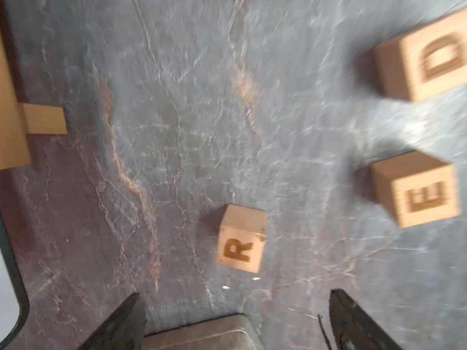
Prompt: If a scanner swept across the photo starting from its left edge, which would it reach first, the light-wood cube @ (430, 60) or the light-wood letter block @ (243, 230)?
Response: The light-wood letter block

Prompt: With the origin at the light-wood cube @ (430, 60) and x increasing to the left in the image, is the light-wood letter block @ (243, 230)'s x coordinate positive or negative?
Response: Positive

